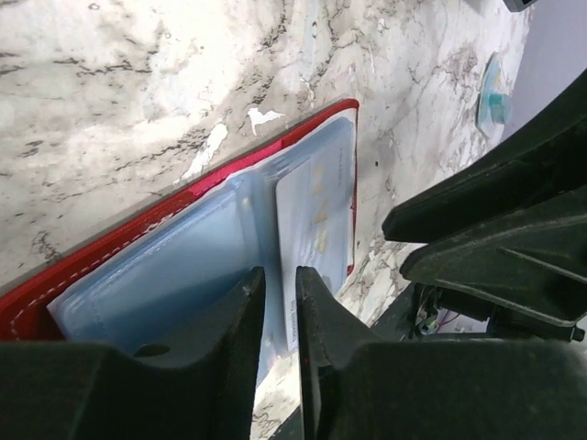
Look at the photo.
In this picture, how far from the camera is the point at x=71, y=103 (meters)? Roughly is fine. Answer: 0.09
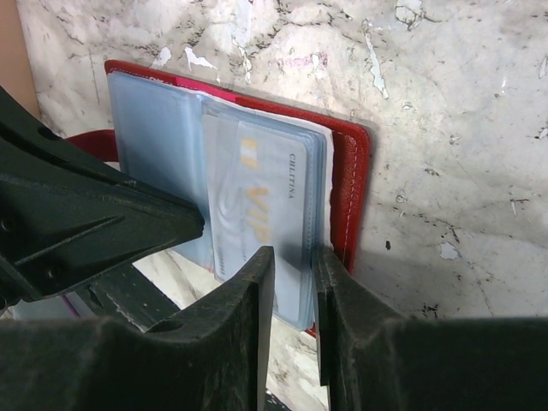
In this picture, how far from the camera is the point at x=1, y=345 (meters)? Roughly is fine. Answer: 0.03
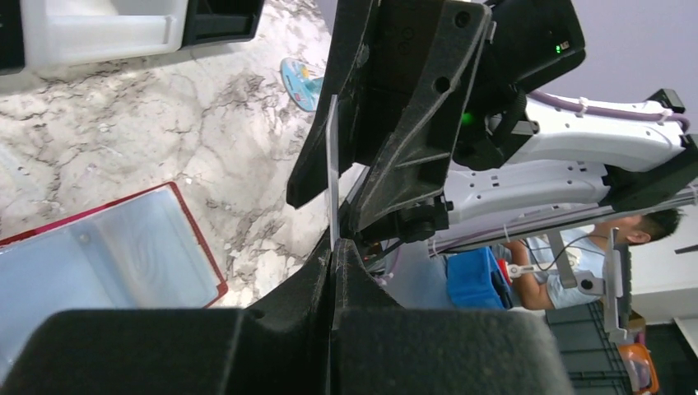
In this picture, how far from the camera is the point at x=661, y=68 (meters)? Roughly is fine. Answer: 0.55
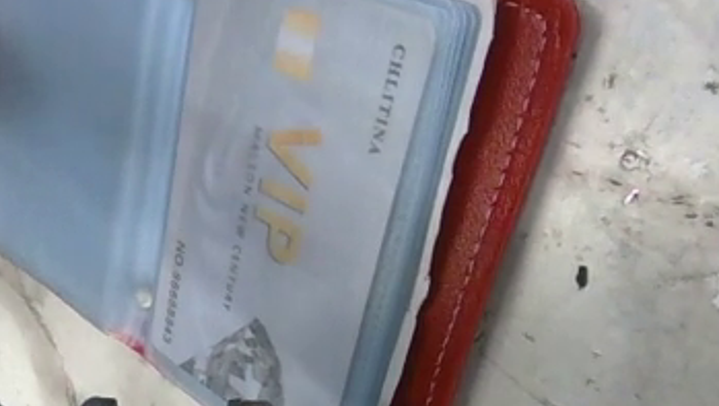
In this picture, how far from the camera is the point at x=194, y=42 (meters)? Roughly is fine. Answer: 0.18
